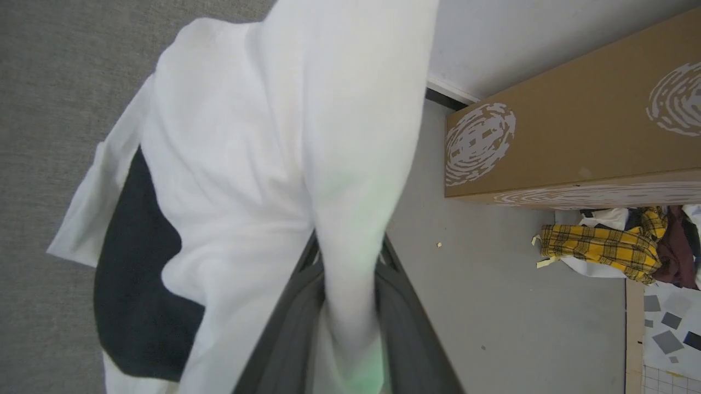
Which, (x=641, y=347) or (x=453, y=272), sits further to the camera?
(x=641, y=347)

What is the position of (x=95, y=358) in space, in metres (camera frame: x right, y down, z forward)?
(-0.128, 0.082, 0.129)

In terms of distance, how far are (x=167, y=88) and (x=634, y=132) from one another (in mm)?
618

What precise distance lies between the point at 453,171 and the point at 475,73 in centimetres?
24.7

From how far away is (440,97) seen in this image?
75.6cm

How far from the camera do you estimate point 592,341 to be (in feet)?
3.471

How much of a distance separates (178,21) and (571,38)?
0.675 meters

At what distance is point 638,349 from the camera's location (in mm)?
1168

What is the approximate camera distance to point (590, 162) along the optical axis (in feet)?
1.521

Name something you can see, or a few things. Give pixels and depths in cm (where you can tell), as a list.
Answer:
- garment (235, 163)
- brown cardboard box (575, 137): 48.9 cm

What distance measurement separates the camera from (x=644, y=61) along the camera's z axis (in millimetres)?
406

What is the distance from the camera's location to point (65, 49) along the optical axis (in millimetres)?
130

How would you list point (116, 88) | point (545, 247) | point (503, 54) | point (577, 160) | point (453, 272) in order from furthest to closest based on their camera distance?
point (545, 247), point (453, 272), point (503, 54), point (577, 160), point (116, 88)

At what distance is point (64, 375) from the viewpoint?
0.123 meters

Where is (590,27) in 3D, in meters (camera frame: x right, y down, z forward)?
(0.453, -0.314, 0.477)

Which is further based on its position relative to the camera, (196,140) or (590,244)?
(590,244)

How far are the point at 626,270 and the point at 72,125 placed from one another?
3.875ft

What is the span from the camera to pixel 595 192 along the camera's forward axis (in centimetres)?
54.0
